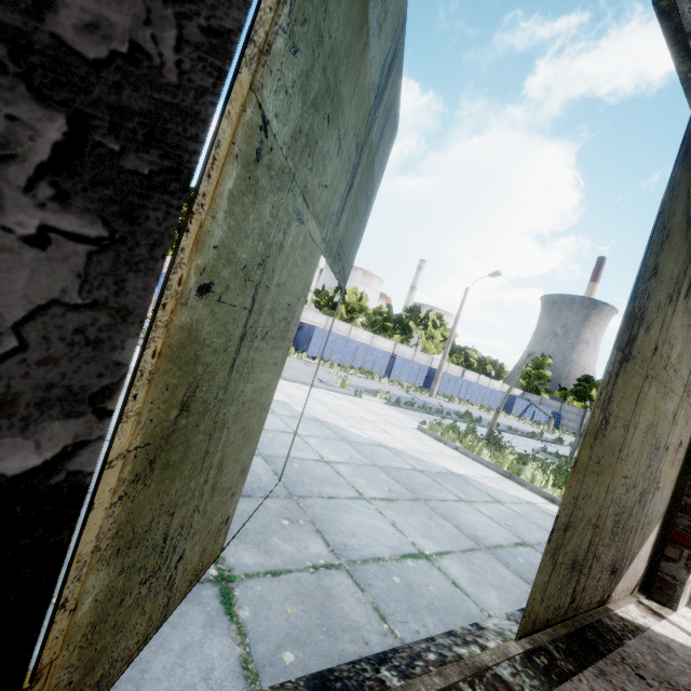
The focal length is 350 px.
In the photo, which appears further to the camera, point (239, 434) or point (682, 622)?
point (682, 622)

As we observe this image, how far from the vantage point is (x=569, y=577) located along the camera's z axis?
8.79ft

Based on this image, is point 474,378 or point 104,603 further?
point 474,378

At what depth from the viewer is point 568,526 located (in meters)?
2.49

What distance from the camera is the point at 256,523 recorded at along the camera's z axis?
294 centimetres

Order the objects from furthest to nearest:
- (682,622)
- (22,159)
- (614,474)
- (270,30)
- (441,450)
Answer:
(441,450) → (682,622) → (614,474) → (270,30) → (22,159)

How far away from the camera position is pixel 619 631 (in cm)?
296

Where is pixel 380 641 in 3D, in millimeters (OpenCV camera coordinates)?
(218, 1838, 2143)

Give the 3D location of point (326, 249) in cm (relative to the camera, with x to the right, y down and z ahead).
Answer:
(-13, -65, 235)

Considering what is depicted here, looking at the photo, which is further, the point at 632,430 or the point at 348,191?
the point at 632,430

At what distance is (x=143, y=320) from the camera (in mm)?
614

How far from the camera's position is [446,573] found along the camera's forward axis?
10.3 feet

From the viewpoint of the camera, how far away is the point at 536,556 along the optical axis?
13.6 feet

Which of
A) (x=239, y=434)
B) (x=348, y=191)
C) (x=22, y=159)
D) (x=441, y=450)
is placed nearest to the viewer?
(x=22, y=159)

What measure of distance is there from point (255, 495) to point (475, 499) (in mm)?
3806

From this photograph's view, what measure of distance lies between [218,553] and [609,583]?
3560mm

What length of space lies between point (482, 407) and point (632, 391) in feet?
106

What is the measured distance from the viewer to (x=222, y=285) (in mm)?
1169

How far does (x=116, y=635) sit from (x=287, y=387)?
29.0 feet

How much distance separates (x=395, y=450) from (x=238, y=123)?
6679mm

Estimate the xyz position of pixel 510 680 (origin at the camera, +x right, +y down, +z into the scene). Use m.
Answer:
(0.98, 1.99, 2.05)

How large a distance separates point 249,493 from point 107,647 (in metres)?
2.21

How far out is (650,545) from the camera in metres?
3.77
